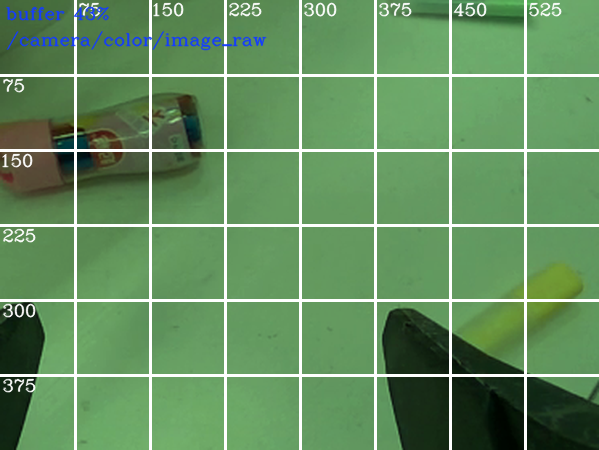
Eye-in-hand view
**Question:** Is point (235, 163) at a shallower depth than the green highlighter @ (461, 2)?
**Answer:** Yes

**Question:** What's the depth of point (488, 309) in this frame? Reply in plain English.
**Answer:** By my estimate, point (488, 309) is 38.8 cm from the camera.

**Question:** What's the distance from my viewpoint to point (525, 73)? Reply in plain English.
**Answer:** Looking through the camera, point (525, 73) is about 52.0 cm away.

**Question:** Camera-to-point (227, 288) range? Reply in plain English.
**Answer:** Looking through the camera, point (227, 288) is about 37.8 cm away.

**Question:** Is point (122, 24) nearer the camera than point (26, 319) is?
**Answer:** No

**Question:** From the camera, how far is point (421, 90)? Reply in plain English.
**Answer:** Measured from the camera, point (421, 90) is 49.4 cm away.

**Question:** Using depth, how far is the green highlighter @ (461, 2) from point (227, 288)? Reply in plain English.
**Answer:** A straight line from the green highlighter @ (461, 2) to point (227, 288) would be 32.7 cm long.

